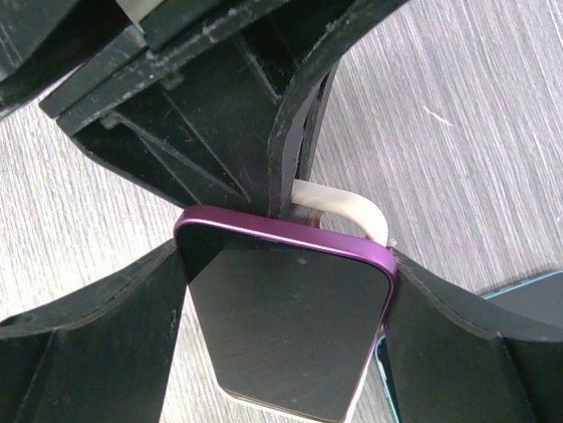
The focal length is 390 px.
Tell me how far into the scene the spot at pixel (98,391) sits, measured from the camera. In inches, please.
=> about 3.2 inches
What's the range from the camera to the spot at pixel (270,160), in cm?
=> about 9.2 centimeters
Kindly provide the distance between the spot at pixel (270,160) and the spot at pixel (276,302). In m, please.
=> about 0.062 meters
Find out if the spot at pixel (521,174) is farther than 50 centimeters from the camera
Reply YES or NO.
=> NO
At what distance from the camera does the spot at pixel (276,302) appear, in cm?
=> about 13.6 centimeters
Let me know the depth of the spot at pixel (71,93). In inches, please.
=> about 3.4 inches
